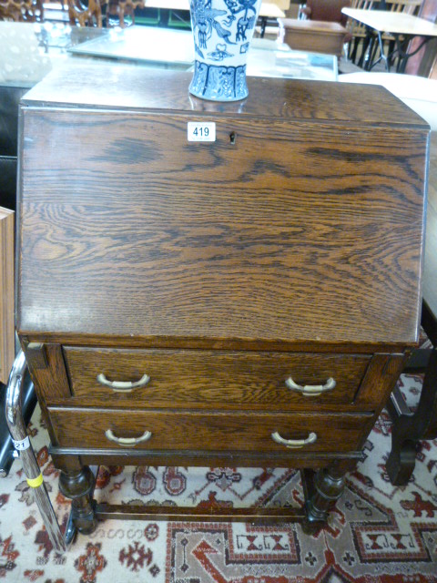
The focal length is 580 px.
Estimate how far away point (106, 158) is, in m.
1.065
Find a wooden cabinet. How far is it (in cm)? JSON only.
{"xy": [218, 271], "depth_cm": 106.5}
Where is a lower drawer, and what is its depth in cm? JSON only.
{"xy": [207, 429], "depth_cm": 122.9}
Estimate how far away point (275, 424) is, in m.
1.227
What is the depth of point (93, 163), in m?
1.062
